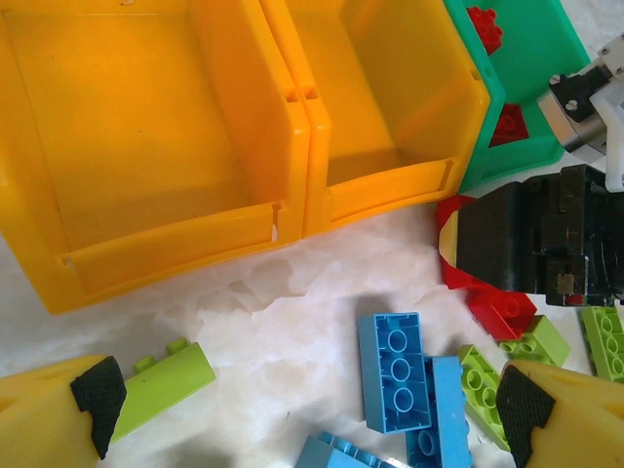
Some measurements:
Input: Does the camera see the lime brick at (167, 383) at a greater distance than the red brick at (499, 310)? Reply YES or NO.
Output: NO
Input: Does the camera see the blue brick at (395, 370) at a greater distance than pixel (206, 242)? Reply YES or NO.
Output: YES
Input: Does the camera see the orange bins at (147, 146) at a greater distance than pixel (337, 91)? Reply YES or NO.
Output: NO
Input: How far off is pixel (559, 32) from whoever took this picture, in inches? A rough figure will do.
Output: Looking through the camera, pixel (559, 32) is about 11in away.
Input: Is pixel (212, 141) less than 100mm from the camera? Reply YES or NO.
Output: NO
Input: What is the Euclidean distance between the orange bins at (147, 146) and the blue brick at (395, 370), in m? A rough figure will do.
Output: distance from the orange bins at (147, 146) to the blue brick at (395, 370) is roughly 0.19m
